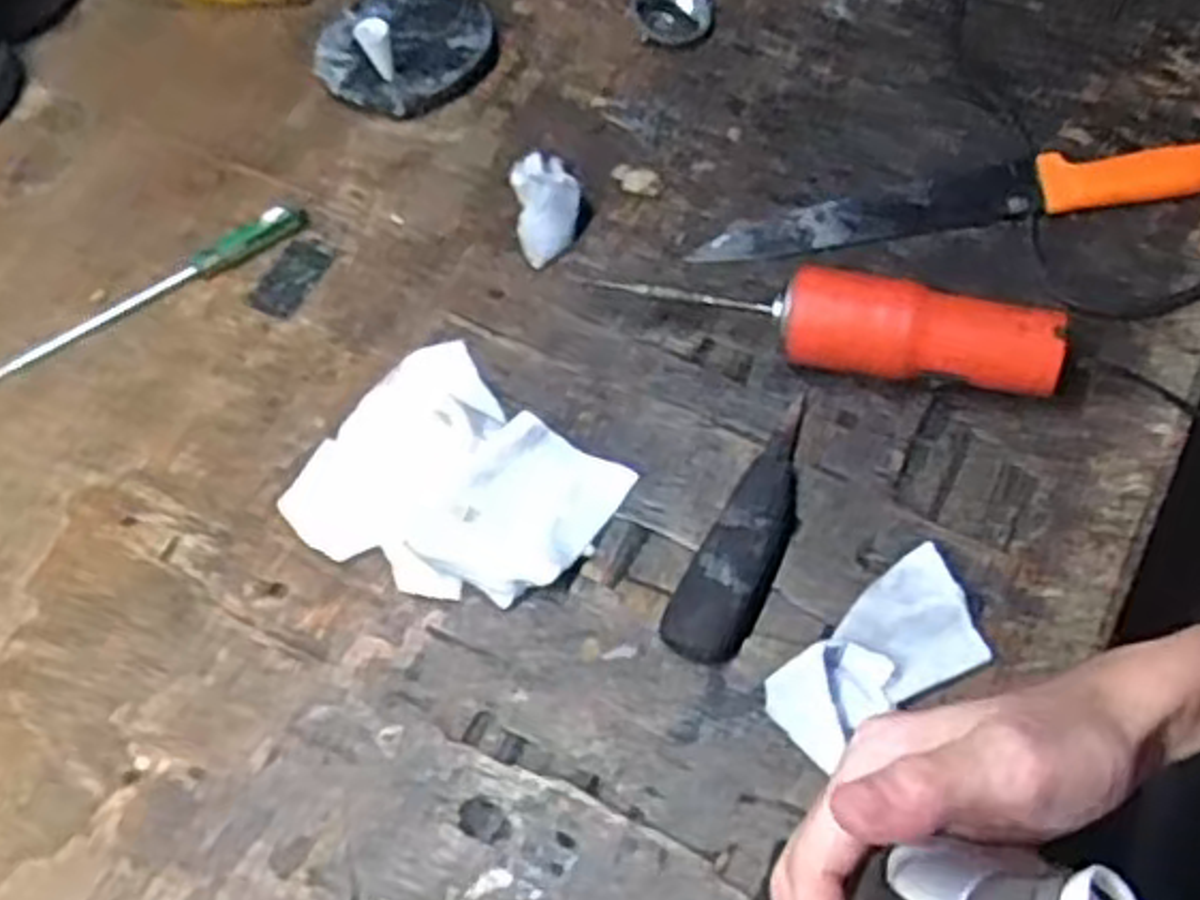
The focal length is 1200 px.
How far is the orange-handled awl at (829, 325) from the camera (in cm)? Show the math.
Opposite edges: (592, 284), (1067, 357)
True span ≈ 22.3 cm
Apparent span = sqrt((1067 - 592)^2 + (357 - 284)^2) = 481 px
Distance = focal length * true span / apparent span = 1200 * 22.3 / 481 = 55.6 cm
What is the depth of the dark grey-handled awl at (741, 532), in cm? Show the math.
Opposite edges: (804, 399), (677, 656)
True span ≈ 12.5 cm
Apparent span = sqrt((804 - 677)^2 + (656 - 399)^2) = 287 px
Distance = focal length * true span / apparent span = 1200 * 12.5 / 287 = 52.3 cm
